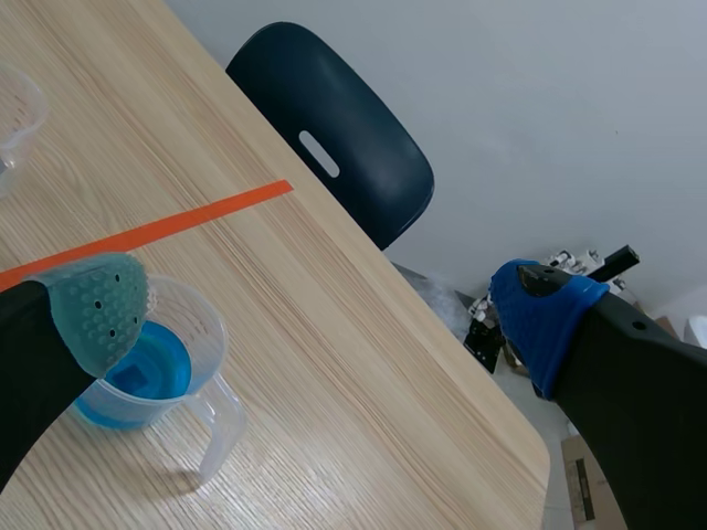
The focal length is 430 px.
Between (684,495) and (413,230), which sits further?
(413,230)

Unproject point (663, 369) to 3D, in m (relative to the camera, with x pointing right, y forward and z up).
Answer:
(0.048, 0.067, -0.017)

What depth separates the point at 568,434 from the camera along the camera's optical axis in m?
2.105

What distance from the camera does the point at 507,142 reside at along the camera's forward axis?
1387 mm

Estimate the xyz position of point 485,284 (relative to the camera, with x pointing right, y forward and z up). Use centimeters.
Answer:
(57.4, 198.6, -9.9)

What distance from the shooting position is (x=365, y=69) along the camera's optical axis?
117.4 centimetres

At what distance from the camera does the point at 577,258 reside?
5.591ft

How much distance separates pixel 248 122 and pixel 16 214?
1.107 ft

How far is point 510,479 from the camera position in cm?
53.9

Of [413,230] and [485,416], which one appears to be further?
[413,230]

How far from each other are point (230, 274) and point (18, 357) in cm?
38.2

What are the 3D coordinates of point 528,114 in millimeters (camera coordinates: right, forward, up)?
(513, 1312, 454)

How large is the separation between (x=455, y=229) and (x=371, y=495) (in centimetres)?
137.8

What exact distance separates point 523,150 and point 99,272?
4.898 ft

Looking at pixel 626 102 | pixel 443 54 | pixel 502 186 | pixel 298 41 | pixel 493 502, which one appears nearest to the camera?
pixel 493 502

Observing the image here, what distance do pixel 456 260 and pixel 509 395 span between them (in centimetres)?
71.8

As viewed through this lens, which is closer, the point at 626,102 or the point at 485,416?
the point at 485,416

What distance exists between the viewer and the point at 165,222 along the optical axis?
1.438 feet

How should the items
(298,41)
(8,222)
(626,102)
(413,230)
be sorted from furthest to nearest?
(413,230), (626,102), (298,41), (8,222)

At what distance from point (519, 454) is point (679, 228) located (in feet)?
5.471

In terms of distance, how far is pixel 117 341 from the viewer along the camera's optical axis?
3.93 inches

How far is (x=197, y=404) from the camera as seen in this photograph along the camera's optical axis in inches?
10.82

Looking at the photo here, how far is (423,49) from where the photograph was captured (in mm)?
1144
